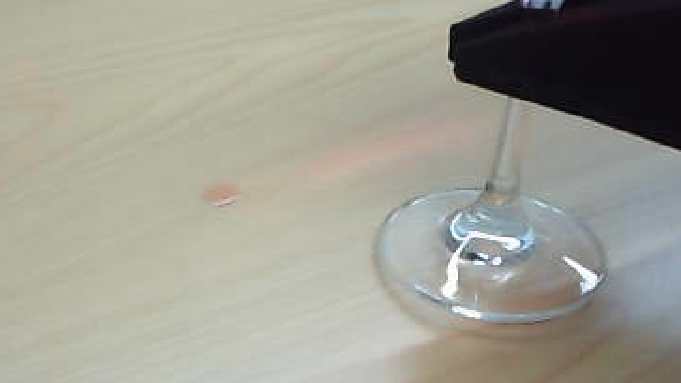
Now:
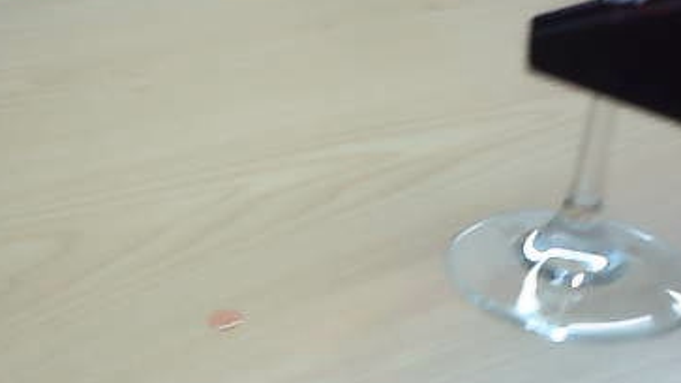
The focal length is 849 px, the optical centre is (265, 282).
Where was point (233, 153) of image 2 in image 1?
[228, 20]
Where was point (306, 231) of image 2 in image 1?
[307, 103]
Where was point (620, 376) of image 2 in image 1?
[640, 252]
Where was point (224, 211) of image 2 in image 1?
[218, 82]
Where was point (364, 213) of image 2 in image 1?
[369, 83]
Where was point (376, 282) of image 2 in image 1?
[381, 156]
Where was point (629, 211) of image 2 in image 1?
hidden
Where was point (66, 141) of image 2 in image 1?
[47, 9]
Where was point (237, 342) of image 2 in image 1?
[232, 219]
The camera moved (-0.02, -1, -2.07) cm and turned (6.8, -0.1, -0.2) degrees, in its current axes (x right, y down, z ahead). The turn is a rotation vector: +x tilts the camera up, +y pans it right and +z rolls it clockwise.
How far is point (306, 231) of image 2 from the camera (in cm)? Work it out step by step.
Same point in image 1: (307, 103)
Lens distortion: small
Without the rotation = (307, 103) rotated by (-6.8, 0.1, 0.2) degrees = (308, 206)
Shift in y = 206 - 231 = -25 px
Pixels from centre = 206 - 282 = -76 px
Depth = (focal length · move down - pixels from centre · move ahead) / shift = (849 · (-1) - (-76) · (-2.07)) / (-25) = (-849 - 157.32) / (-25) = -1006.32 / (-25) = 40.3 cm
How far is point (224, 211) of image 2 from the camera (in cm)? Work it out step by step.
Same point in image 1: (218, 82)
Lens distortion: small
Without the rotation = (218, 82) rotated by (-6.8, 0.1, 0.2) degrees = (221, 186)
Shift in y = 186 - 211 = -25 px
Pixels from centre = 186 - 282 = -96 px
Depth = (focal length · move down - pixels from centre · move ahead) / shift = (849 · (-1) - (-96) · (-2.07)) / (-25) = (-849 - 198.72) / (-25) = -1047.72 / (-25) = 41.9 cm
